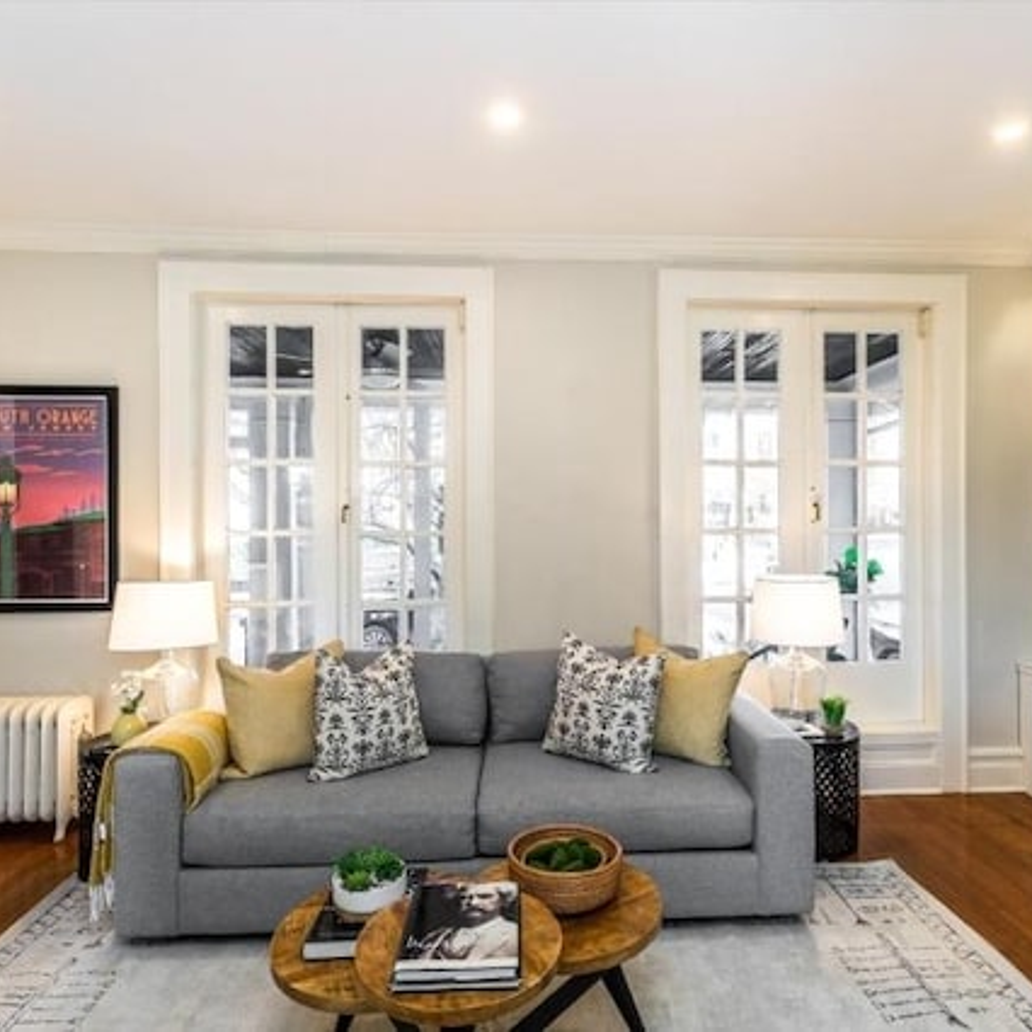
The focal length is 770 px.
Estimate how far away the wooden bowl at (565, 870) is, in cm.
188.5
